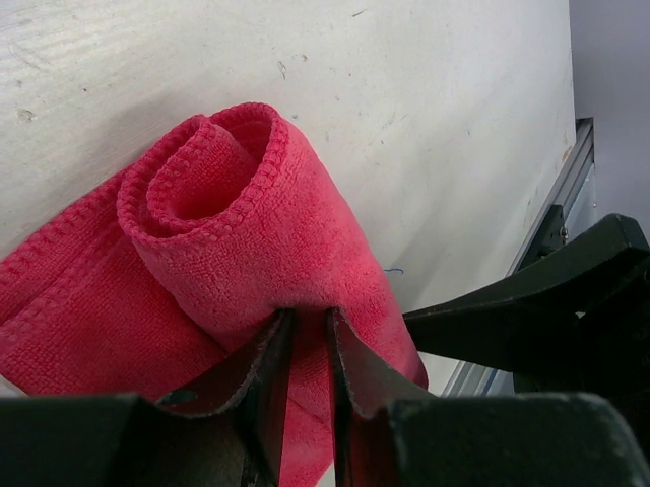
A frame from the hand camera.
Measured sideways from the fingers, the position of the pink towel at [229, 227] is 19 mm left.
